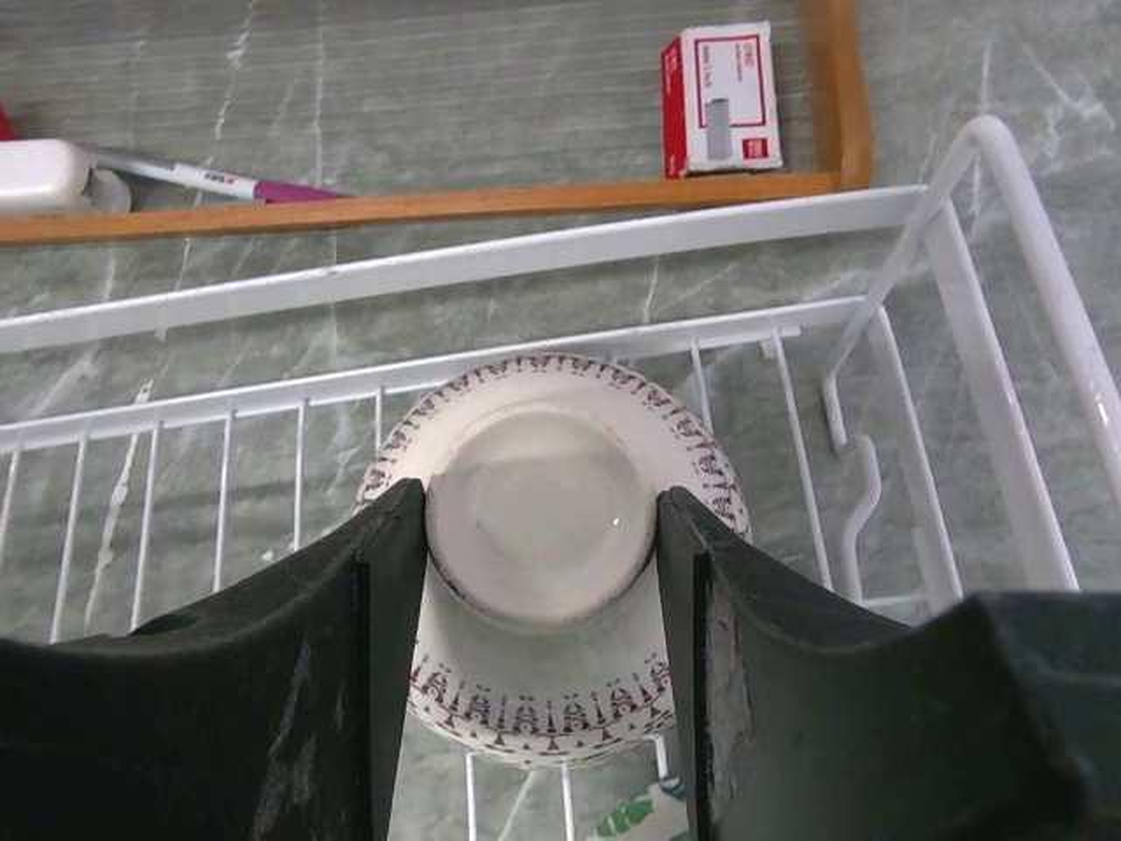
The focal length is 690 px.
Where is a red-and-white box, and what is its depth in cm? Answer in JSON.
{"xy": [719, 69], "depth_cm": 28.0}
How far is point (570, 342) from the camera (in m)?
0.26
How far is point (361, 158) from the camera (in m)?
0.32
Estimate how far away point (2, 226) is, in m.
0.29
